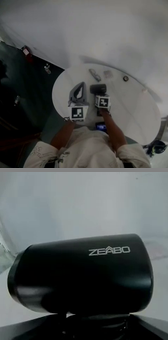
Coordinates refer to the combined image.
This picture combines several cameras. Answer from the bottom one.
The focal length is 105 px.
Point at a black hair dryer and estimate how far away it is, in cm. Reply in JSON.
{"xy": [81, 273], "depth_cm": 8.1}
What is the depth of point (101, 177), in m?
0.299
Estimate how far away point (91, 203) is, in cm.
38.6
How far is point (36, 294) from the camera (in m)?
0.084
